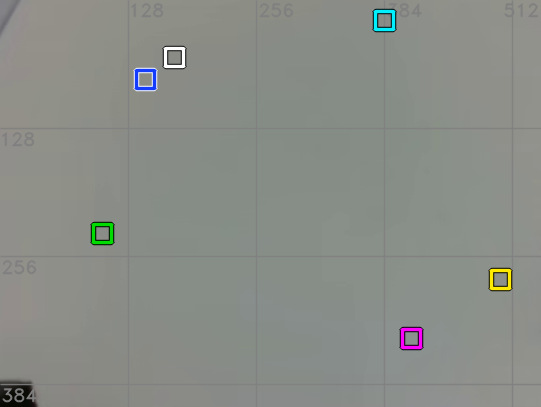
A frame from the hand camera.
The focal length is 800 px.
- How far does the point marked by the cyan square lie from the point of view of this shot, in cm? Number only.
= 57.7
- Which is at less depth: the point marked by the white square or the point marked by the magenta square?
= point marked by the magenta square
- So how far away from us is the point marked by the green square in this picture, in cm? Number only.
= 46.5
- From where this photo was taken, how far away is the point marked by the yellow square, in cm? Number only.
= 42.3
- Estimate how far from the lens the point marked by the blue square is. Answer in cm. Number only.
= 55.2
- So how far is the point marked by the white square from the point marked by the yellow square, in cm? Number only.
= 27.6
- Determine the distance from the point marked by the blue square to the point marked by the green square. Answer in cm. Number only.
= 13.3
